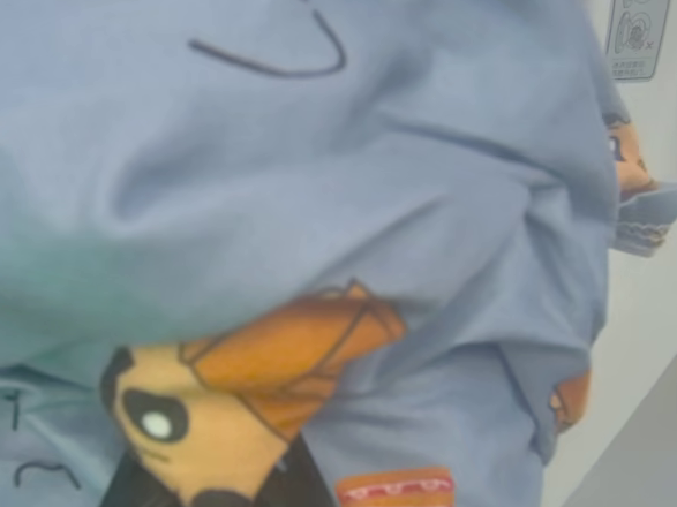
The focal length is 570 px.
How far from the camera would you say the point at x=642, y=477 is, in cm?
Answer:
80.5 centimetres, roughly.
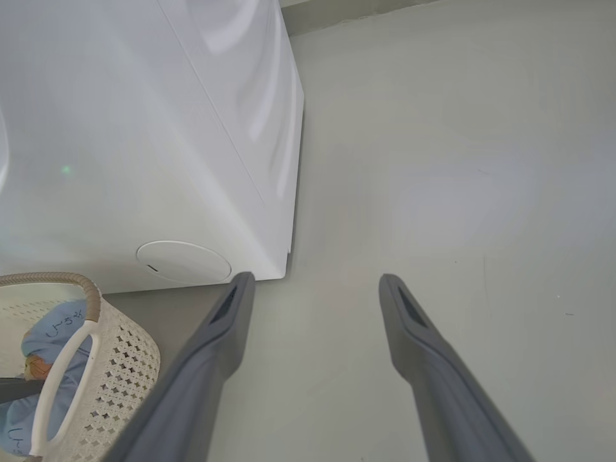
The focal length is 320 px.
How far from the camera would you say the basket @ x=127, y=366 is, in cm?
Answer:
32.7 centimetres, roughly.
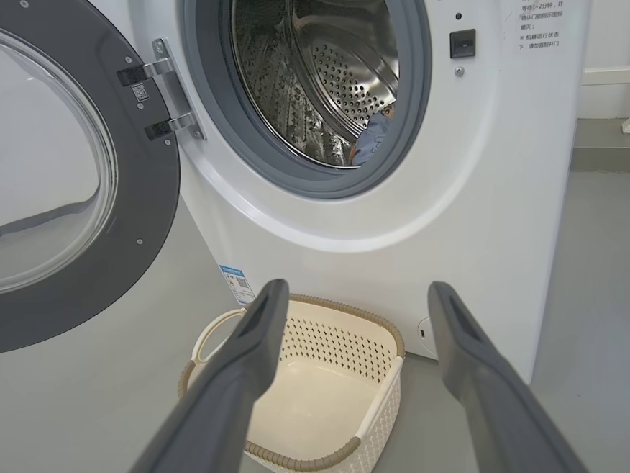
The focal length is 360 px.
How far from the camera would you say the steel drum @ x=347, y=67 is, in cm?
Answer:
68.0 centimetres, roughly.
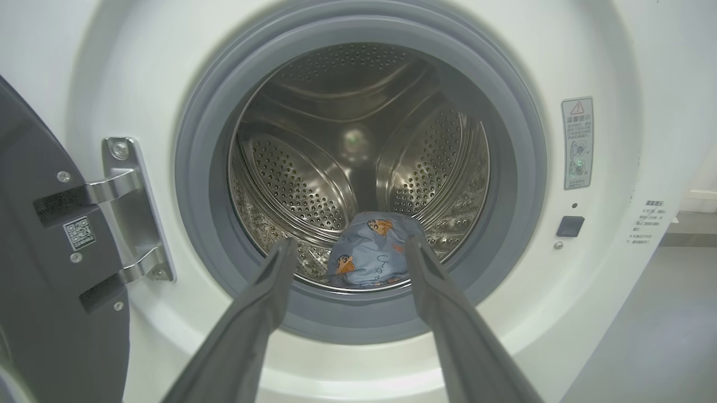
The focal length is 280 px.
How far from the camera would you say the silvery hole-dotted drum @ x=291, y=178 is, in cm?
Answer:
53.4 centimetres, roughly.
